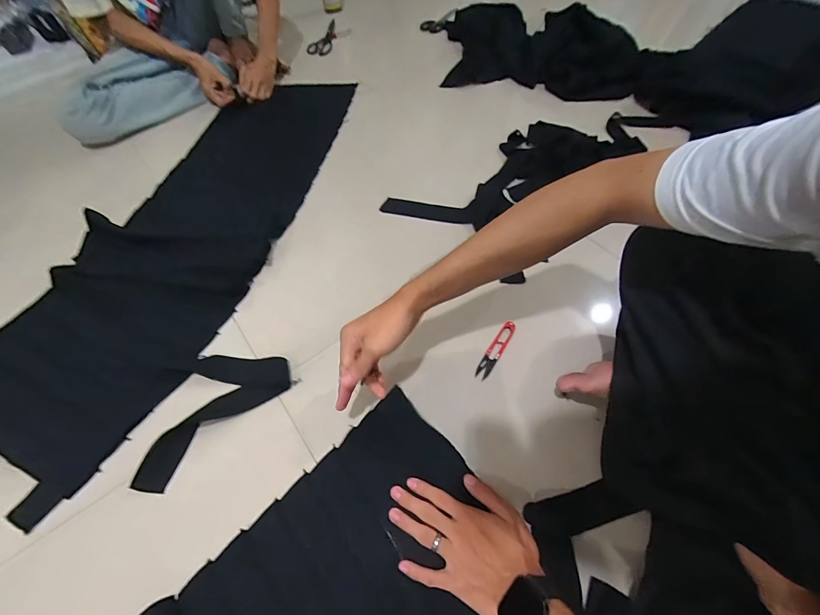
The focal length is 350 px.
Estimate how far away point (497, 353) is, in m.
0.529
